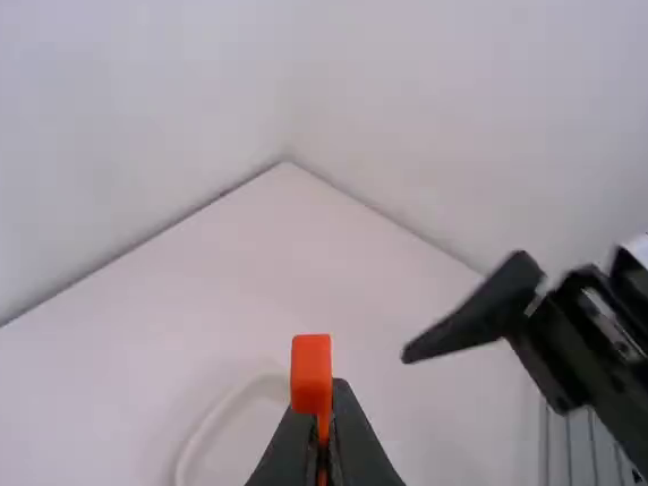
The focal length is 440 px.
**Could you estimate how far pixel x=188, y=271 is from the camera (centimeters)? A rough figure will do.**
66

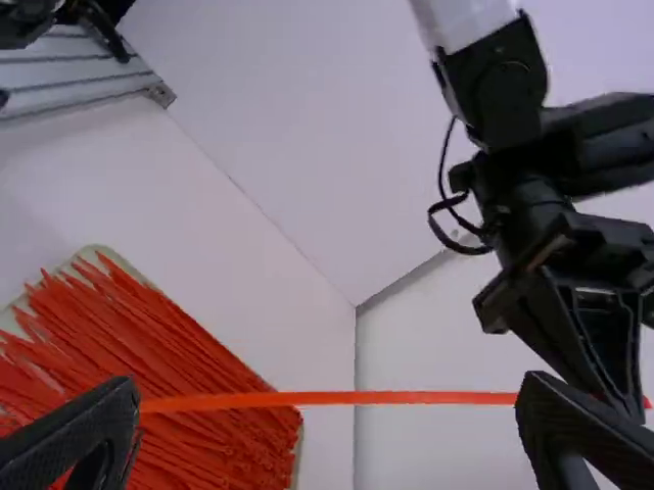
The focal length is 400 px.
**Could you estimate how far pixel x=39, y=221 is from the camera (centimeters)? A rough figure will do.**
42

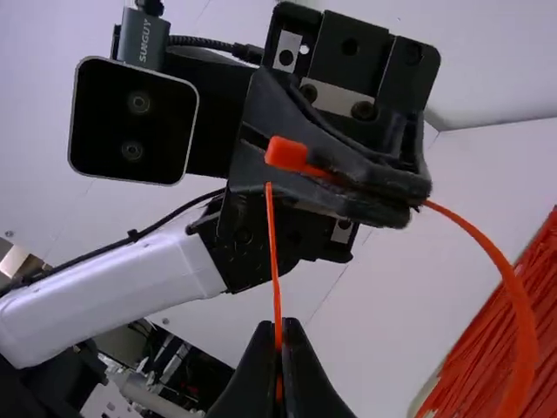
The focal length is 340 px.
**Could you estimate how far pixel x=211, y=274 is from the camera (centimeters)? A rough figure will do.**
23

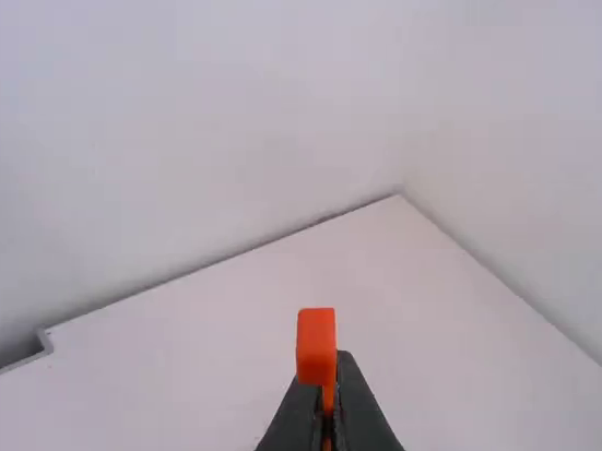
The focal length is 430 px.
**Could you estimate how far pixel x=376, y=42 is from the camera (centimeters)? A rough figure will do.**
60

